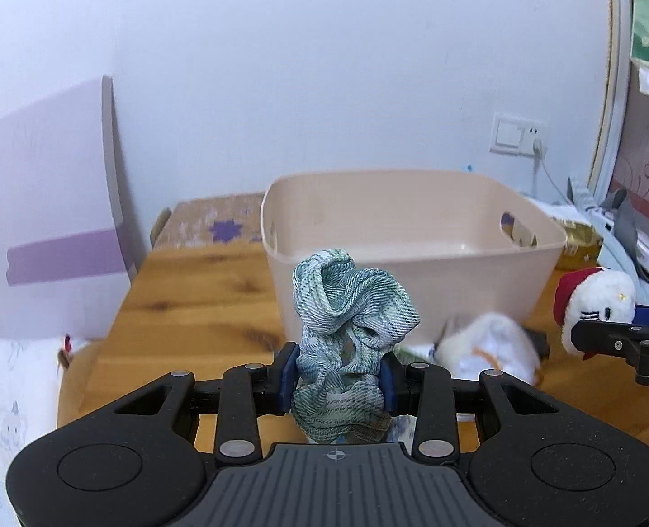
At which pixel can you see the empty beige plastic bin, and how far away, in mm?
(410, 209), 442 mm

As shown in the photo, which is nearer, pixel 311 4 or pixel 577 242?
pixel 577 242

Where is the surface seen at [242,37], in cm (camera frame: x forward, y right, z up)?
(49.6, -15.1, 40.8)

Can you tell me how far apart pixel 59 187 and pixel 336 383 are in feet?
2.210

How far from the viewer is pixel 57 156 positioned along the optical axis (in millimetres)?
476

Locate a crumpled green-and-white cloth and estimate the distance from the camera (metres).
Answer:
(349, 317), 0.123 metres

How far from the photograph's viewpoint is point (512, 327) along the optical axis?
0.878 ft

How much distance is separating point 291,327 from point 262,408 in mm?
190

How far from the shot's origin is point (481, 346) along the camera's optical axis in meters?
0.250

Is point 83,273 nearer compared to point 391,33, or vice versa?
point 391,33

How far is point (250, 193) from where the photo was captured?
2.191 feet

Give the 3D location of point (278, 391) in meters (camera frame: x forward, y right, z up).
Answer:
(0.102, -0.015, -0.041)

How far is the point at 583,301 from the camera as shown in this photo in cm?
15.9

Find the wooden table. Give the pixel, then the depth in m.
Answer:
(193,299), 0.390 m

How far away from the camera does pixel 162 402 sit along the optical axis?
0.085 metres

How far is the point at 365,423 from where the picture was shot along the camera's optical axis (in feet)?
0.402

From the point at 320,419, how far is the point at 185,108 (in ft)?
2.021

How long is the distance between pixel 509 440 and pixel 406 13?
69.0cm

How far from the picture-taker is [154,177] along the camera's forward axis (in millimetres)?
614

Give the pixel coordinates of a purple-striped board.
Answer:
(58, 218)

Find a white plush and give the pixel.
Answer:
(487, 349)
